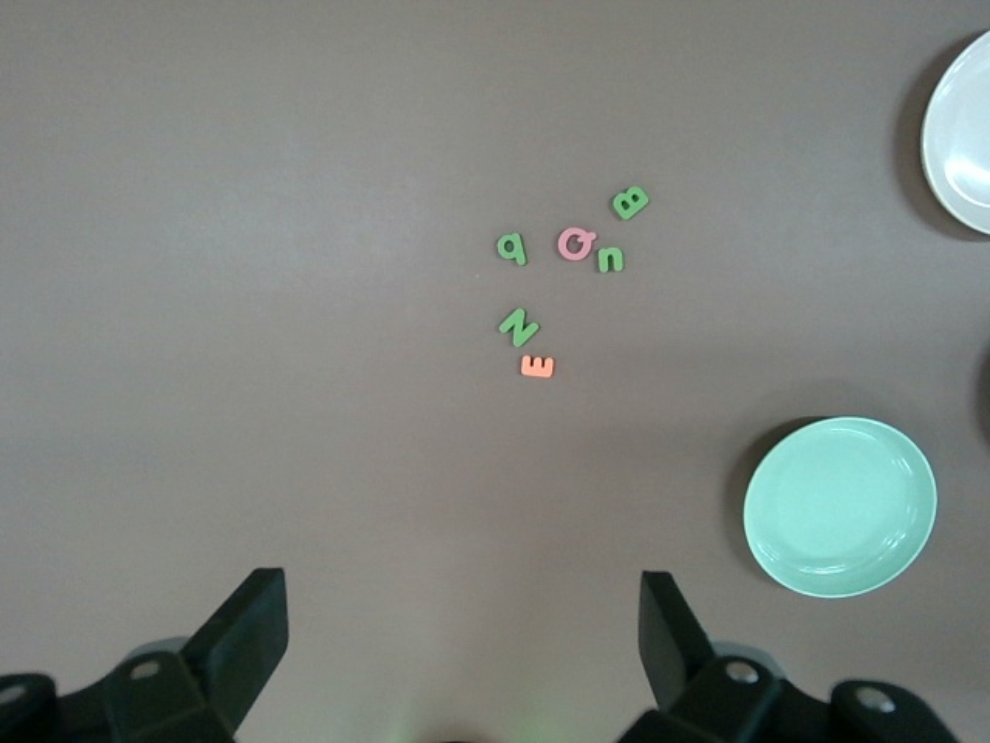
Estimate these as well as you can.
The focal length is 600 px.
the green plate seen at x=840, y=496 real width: 197mm
